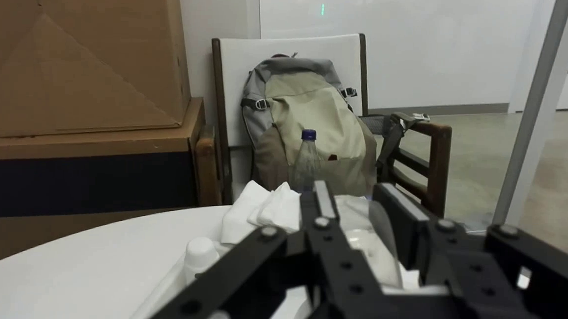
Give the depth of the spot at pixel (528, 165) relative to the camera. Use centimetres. around 156 centimetres
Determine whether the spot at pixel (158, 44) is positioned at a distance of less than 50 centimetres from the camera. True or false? false
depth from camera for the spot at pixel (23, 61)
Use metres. around 0.79 metres
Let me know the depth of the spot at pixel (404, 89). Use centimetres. around 214 centimetres
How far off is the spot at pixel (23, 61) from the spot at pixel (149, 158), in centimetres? around 33 centimetres
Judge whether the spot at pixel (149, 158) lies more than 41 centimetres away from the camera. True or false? true
